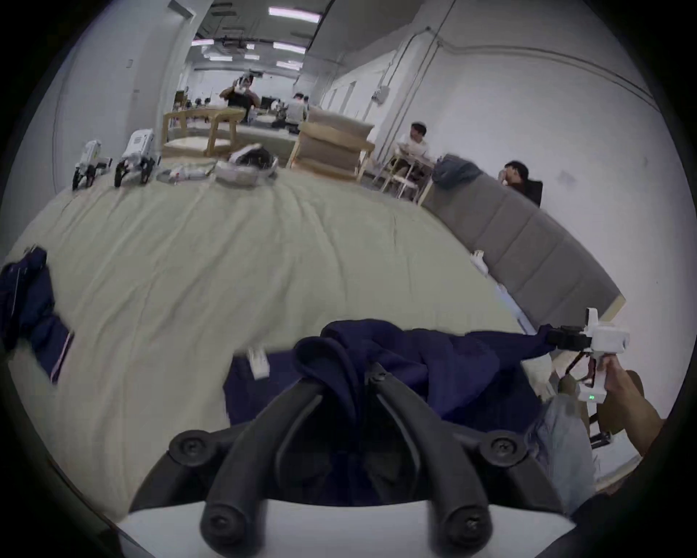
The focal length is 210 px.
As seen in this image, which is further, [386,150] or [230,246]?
[386,150]

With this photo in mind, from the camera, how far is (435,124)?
257.5 cm

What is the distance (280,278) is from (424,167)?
2805 mm

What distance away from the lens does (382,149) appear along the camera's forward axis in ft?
10.621

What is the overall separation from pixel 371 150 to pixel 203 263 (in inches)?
52.55

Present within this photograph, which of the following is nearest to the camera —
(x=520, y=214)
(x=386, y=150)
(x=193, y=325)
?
(x=193, y=325)

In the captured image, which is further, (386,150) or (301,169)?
(386,150)

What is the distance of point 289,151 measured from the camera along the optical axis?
1.637 metres

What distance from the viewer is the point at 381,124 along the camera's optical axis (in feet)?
9.567

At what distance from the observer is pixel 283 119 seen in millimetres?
3572

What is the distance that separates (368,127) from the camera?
1044 millimetres

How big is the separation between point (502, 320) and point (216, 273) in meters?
0.772

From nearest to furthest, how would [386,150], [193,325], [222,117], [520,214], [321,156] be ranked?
1. [193,325]
2. [520,214]
3. [222,117]
4. [321,156]
5. [386,150]

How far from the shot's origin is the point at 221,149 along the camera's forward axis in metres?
1.026

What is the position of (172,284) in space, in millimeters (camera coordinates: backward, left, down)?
(-242, 271, 7)

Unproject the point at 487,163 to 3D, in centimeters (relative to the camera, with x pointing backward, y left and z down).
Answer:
(-184.6, -165.6, -139.2)

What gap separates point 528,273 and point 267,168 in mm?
1066

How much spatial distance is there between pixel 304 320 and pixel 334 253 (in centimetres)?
20.1

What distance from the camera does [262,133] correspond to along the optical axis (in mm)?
1466

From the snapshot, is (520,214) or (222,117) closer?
(520,214)

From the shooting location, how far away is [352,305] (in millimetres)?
357

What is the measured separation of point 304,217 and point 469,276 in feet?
1.962

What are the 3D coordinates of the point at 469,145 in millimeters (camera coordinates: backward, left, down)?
(-2044, -1604, -1782)
